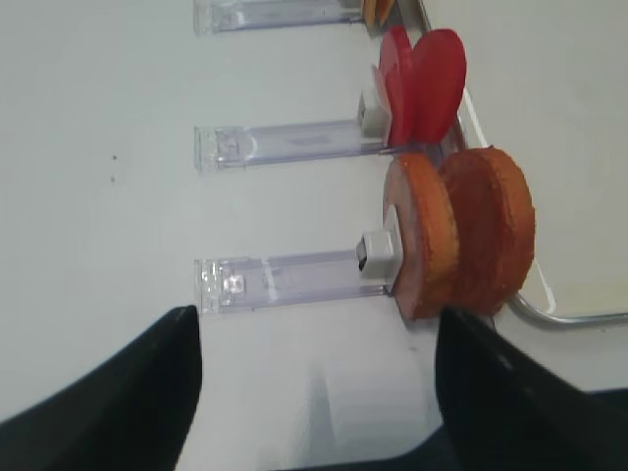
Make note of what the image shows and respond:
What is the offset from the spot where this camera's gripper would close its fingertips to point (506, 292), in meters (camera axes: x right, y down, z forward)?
(0.098, 0.013, 0.130)

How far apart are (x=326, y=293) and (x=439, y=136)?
13.2cm

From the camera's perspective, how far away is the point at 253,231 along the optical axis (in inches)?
13.35

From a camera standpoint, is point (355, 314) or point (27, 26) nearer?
point (355, 314)

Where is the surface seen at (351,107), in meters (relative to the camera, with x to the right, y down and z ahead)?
(0.030, -0.087, 0.393)

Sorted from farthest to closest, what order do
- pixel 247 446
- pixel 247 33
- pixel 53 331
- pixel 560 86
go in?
pixel 247 33
pixel 560 86
pixel 53 331
pixel 247 446

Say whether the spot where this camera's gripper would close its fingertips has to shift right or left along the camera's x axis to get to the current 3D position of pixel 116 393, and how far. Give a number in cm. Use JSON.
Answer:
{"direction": "left", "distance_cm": 3.3}

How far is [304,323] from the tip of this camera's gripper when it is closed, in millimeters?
192

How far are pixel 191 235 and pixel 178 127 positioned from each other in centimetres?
9.8

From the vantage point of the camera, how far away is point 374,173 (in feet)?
1.194

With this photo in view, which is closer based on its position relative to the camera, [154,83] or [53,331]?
[53,331]

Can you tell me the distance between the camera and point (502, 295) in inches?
9.94

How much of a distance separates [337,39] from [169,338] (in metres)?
0.383

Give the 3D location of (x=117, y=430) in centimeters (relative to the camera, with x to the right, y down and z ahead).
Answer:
(-3.0, 3.3, 7.4)

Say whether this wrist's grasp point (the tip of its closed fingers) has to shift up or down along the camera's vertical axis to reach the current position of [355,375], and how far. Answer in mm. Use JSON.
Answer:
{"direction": "down", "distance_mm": 70}

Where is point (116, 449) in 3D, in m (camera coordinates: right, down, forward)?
(-0.030, 0.036, 0.073)

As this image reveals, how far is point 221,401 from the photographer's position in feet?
0.938

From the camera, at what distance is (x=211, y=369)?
0.294 metres

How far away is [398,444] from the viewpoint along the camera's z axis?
0.908 feet

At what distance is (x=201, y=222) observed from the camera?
1.122 feet

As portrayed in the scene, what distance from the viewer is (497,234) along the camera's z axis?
0.246 metres

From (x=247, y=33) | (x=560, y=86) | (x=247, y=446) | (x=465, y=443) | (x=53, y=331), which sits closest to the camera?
(x=465, y=443)

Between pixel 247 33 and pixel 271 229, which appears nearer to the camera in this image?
pixel 271 229

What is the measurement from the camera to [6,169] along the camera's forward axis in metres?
0.362

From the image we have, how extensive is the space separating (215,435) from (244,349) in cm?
5.0

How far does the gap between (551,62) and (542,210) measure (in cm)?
14.8

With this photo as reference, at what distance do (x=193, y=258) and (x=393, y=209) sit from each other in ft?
0.464
